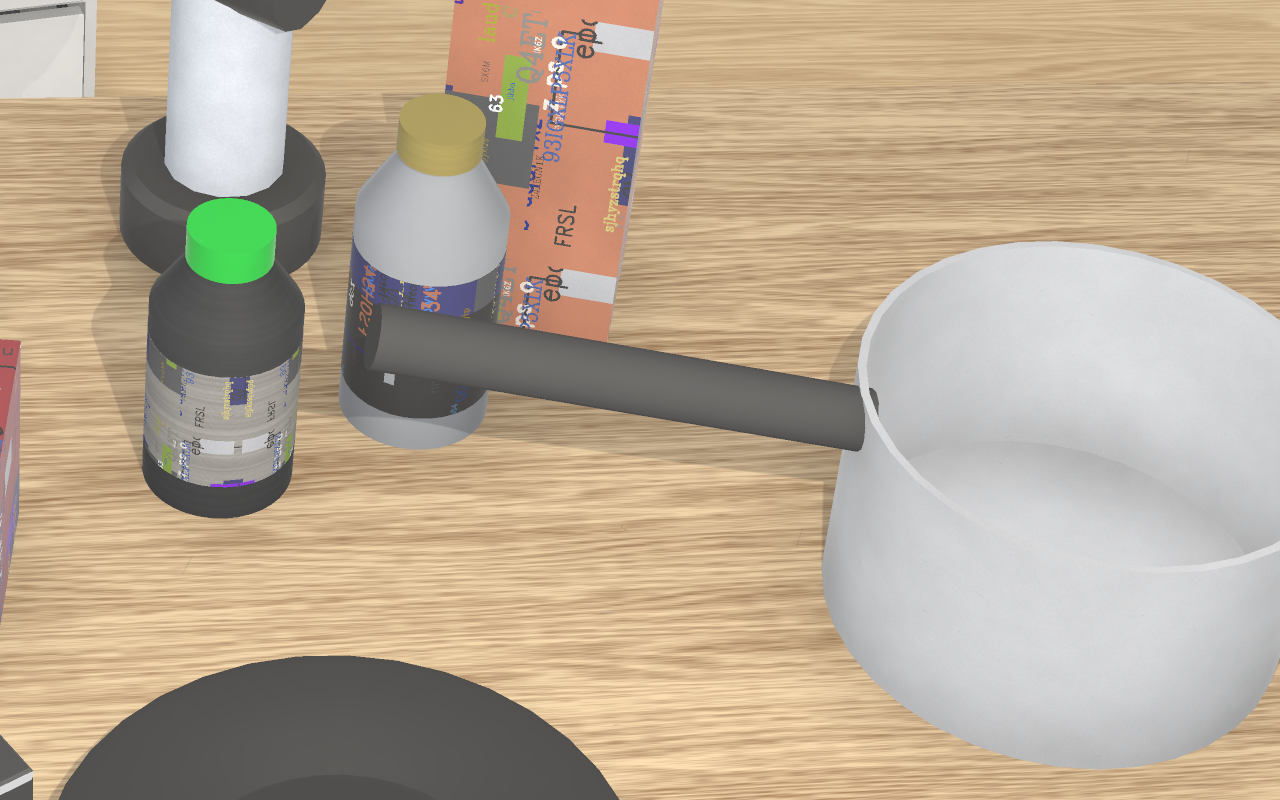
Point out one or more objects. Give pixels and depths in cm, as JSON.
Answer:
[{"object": "pot", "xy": [1028, 440], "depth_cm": 130.6}]

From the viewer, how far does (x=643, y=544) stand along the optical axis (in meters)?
1.245

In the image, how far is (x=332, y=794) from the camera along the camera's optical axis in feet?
3.714

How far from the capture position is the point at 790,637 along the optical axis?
47.98 inches

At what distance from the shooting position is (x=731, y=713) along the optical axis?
118.7 centimetres

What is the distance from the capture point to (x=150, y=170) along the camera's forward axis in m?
1.315

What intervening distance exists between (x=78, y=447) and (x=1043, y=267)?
350mm

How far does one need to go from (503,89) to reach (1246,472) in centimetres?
30.1

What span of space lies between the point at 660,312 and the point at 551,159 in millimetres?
102

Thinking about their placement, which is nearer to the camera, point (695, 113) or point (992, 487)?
point (992, 487)

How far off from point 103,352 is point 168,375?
0.101m

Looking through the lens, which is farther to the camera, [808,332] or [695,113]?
[695,113]

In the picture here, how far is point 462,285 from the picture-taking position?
122.2cm

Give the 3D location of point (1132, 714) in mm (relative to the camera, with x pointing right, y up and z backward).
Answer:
(165, -105, -1172)

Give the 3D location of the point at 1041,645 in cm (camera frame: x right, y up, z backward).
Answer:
(13.2, -8.1, -115.1)

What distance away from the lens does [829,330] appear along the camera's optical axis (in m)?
1.349

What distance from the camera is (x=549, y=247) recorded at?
1.293 metres

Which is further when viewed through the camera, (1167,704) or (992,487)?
(992,487)
